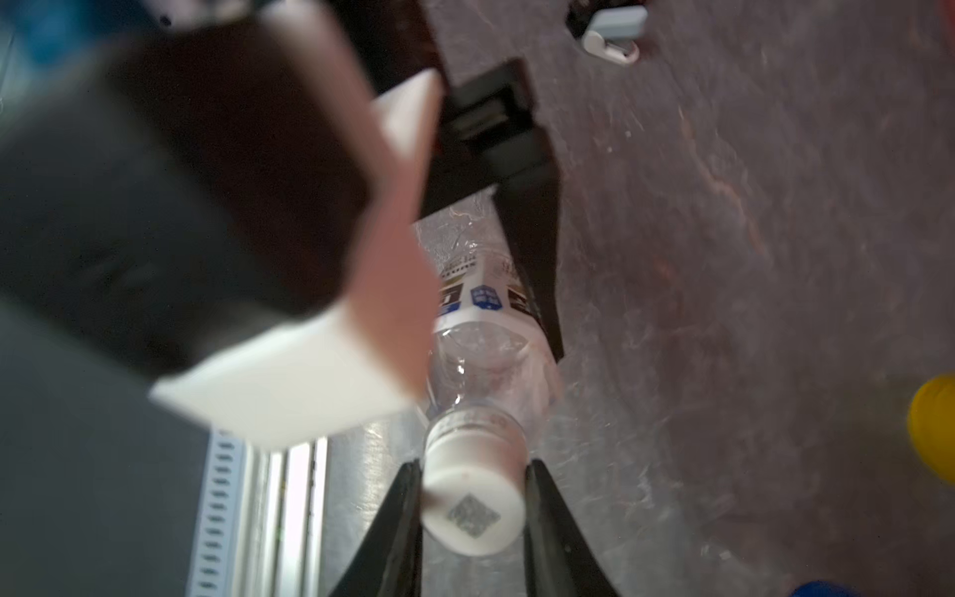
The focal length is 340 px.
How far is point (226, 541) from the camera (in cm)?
34.1
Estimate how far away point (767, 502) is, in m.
0.306
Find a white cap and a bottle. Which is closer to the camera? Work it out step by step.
White cap: pixel (475, 448), depth ~ 8.6 cm
Bottle: pixel (492, 369), depth ~ 11.3 cm
Compare the depths: 8.6 < 11.3
Closer to the camera: white cap
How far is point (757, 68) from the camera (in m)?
0.395
